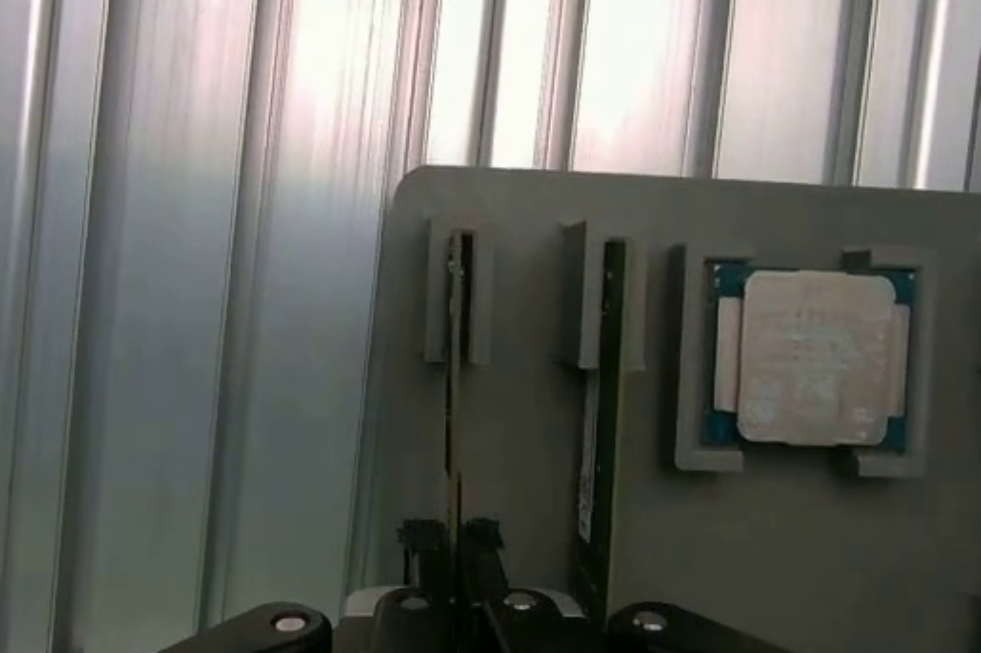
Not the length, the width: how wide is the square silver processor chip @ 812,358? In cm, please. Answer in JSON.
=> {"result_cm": 3.9}
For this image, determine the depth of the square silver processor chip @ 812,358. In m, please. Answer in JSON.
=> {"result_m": 0.183}
